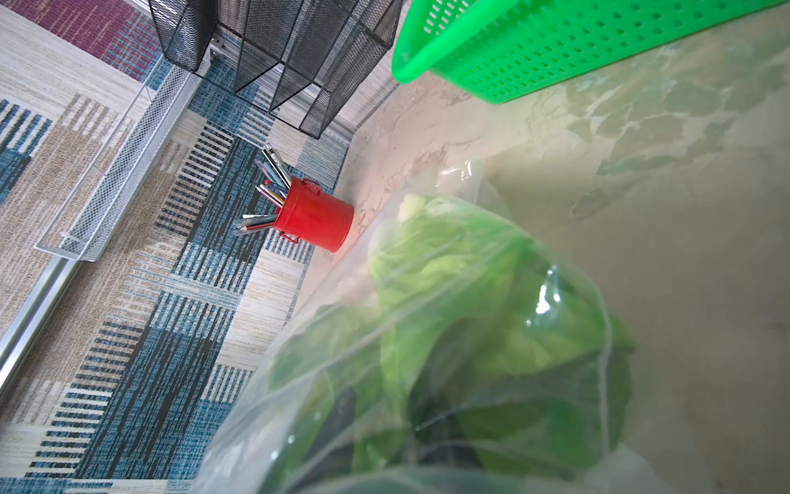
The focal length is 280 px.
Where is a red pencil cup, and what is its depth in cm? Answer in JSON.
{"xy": [317, 217], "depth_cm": 46.8}
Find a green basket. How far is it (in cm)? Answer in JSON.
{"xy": [503, 48], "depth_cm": 18.5}
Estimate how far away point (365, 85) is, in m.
0.620
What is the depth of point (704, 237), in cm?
11.8
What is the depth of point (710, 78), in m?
0.136
